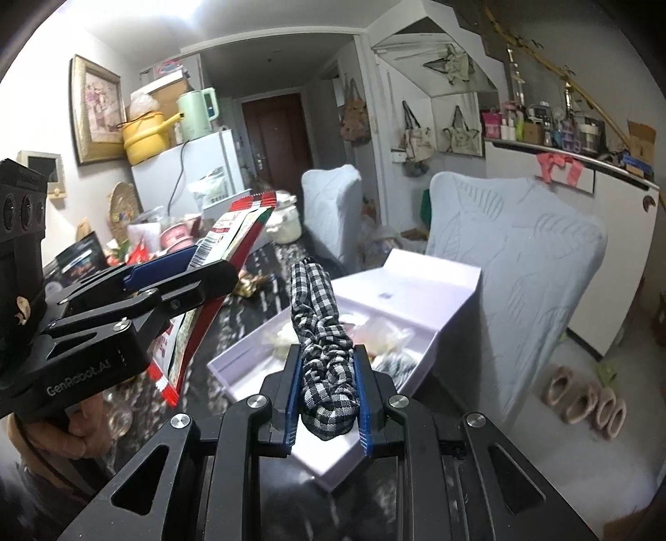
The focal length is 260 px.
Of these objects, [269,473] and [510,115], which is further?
[510,115]

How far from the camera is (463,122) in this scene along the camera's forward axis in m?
1.80

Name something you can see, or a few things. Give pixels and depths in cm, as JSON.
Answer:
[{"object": "black-and-white scrunchie", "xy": [320, 329], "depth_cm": 11.4}, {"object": "packet", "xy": [232, 237], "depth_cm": 13.9}, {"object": "open white box", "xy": [433, 304], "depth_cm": 37.2}]

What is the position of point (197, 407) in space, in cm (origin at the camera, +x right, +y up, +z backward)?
(-19.2, -18.3, -31.3)

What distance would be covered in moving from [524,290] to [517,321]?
59mm

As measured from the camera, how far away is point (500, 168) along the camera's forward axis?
1185mm

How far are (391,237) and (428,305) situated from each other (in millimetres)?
1692

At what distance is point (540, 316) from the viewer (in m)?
0.34

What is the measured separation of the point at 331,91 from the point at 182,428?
11.453 feet

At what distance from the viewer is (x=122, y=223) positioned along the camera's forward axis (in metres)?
0.62

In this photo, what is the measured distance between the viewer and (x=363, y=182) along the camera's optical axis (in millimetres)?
2343

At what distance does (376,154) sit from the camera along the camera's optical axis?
184.4cm

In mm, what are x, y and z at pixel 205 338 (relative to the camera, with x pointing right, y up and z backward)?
(-237, -106, -451)

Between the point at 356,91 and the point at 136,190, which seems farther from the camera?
the point at 356,91

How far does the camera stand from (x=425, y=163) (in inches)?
75.93

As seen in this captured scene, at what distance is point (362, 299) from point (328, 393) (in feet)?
0.99

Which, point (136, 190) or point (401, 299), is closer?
point (401, 299)

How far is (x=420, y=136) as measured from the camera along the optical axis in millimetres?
1769
